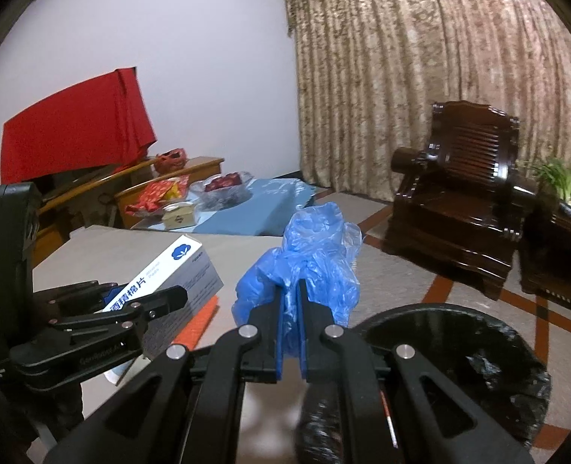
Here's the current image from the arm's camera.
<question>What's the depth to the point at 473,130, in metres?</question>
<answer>Approximately 1.068m.</answer>
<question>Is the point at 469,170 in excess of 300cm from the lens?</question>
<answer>no</answer>
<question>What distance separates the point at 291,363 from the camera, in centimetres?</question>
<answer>28.4cm or so.</answer>
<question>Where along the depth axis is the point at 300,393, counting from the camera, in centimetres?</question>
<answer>Maybe 24.0cm.</answer>
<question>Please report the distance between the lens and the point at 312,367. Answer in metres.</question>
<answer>About 0.065m from the camera.</answer>
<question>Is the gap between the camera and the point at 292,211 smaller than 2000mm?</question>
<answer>yes</answer>
